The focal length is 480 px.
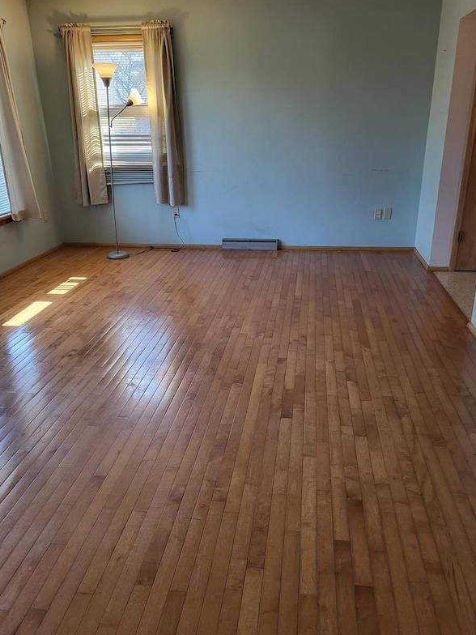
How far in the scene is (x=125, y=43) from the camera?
4.93 meters

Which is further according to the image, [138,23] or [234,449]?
[138,23]

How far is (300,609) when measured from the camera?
154 cm

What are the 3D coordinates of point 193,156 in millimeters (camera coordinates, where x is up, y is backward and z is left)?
(1800, -5314, 504)

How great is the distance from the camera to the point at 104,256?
5460 mm

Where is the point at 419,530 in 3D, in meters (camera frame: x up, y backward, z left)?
(-0.79, -1.80, -0.68)

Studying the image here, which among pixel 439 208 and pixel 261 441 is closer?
pixel 261 441

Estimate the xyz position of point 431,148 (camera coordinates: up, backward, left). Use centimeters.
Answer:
(169, -477, -193)

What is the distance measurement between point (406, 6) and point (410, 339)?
11.1ft

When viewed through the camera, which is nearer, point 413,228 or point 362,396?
point 362,396

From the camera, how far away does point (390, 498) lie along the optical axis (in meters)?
1.95

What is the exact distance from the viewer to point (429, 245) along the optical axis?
15.5 feet

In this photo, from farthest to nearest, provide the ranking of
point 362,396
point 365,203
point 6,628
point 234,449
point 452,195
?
point 365,203, point 452,195, point 362,396, point 234,449, point 6,628

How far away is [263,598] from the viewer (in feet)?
5.15

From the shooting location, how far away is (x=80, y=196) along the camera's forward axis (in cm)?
547

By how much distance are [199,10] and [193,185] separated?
1.73 m

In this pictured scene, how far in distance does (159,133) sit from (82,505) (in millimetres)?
4203

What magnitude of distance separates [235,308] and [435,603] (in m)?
2.66

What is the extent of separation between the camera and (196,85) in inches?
198

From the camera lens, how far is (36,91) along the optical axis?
5.18m

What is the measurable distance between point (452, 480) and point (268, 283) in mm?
2728

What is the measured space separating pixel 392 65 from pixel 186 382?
3.94 metres

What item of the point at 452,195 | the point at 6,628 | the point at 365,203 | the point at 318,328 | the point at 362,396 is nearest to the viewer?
the point at 6,628
